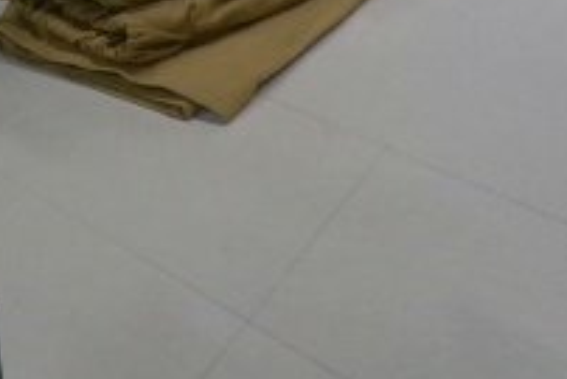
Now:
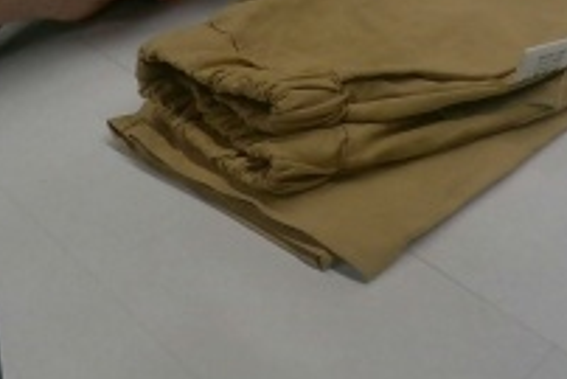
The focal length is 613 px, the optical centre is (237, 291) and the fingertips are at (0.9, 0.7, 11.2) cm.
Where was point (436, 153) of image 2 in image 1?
[277, 12]
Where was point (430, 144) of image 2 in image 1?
[270, 4]
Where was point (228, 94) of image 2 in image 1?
out of view
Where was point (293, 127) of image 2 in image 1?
out of view
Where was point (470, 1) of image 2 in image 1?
out of view
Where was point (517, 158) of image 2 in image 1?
[347, 8]
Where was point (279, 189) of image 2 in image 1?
[138, 57]
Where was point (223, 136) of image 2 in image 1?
[82, 21]
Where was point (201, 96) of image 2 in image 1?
out of view
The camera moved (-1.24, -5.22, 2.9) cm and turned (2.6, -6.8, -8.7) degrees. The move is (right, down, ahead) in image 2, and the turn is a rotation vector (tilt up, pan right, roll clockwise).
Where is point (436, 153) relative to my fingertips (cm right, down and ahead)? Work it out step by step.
Match in image 1: (277, 12)
Lens distortion: small
With the camera's turn undone = (277, 12) rotated by (-2.6, 6.8, 8.7) degrees = (389, 55)
Parallax in y = 55 − 153 = -98 px
Pixels from centre = 55 − 291 = -236 px
Depth = (focal length × move down − pixels from centre × move ahead) / parallax = (613 × (-5.22) − (-236) × 2.9) / (-98) = (-3199.86 − (-684.4)) / (-98) = -2515.46 / (-98) = 25.7 cm
Right of the camera = (x − centre x) × depth / focal length = (436 − 237) × 25.7 / 613 = 8.3 cm
Down from the camera = (y − centre y) × depth / focal length = (153 − 291) × 25.7 / 613 = -5.8 cm
From the fingertips = (right, down, depth) − fingertips = (8.3, -5.8, 25.7) − (0.9, 0.7, 11.2) = (7.4, -6.5, 14.5) cm
Between the fingers? no
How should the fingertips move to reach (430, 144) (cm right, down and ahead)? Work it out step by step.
Match in image 1: (270, 4)
Lens distortion: small
With the camera's turn undone = (270, 4) rotated by (-2.6, 6.8, 8.7) degrees = (383, 46)
Parallax in y = 46 − 144 = -98 px
Pixels from centre = 46 − 291 = -245 px
Depth = (focal length × move down − pixels from centre × move ahead) / parallax = (613 × (-5.22) − (-245) × 2.9) / (-98) = (-3199.86 − (-710.5)) / (-98) = -2489.36 / (-98) = 25.4 cm
Right of the camera = (x − centre x) × depth / focal length = (430 − 237) × 25.4 / 613 = 8.0 cm
Down from the camera = (y − centre y) × depth / focal length = (144 − 291) × 25.4 / 613 = -6.1 cm
From the fingertips = (right, down, depth) − fingertips = (8.0, -6.1, 25.4) − (0.9, 0.7, 11.2) = (7.1, -6.8, 14.2) cm
Between the fingers? no
